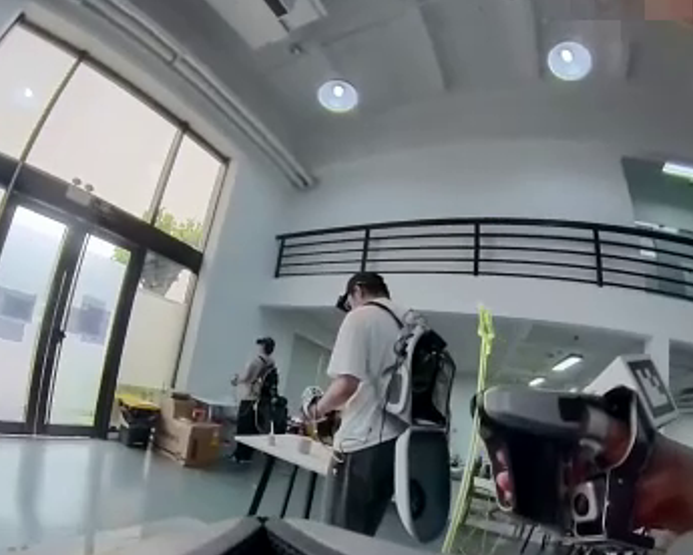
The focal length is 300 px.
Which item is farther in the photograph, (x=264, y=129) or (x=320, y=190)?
(x=320, y=190)

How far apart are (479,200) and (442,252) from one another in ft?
2.918

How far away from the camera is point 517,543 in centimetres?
221.6

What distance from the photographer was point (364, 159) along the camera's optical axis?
204.76 inches

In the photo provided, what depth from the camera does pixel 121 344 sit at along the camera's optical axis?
8.987 feet

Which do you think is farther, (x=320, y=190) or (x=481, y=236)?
(x=320, y=190)

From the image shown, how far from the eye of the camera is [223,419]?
3.271 m

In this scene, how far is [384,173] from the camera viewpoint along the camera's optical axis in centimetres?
495.6

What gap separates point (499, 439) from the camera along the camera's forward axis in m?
0.212

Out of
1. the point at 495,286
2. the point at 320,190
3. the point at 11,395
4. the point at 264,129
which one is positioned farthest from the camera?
the point at 320,190

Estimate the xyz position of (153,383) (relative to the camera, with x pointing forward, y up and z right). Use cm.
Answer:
(305.9, -122.0, -235.8)

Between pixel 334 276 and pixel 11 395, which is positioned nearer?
pixel 11 395

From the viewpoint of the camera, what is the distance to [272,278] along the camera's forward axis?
4983mm

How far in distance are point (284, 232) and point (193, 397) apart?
127.16 inches

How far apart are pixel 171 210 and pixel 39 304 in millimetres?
2068

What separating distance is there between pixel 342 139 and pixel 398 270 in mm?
2629

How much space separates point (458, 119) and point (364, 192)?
182.1 centimetres

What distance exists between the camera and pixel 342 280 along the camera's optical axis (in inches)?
171.45

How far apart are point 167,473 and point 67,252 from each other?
2518 millimetres

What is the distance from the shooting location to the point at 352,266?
4544mm

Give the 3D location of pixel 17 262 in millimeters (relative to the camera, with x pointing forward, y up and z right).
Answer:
(1840, 396, -2952)

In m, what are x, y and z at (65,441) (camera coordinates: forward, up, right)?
(1.846, -1.495, -2.763)

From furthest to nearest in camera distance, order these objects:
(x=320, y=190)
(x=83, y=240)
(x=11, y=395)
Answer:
(x=320, y=190) → (x=83, y=240) → (x=11, y=395)
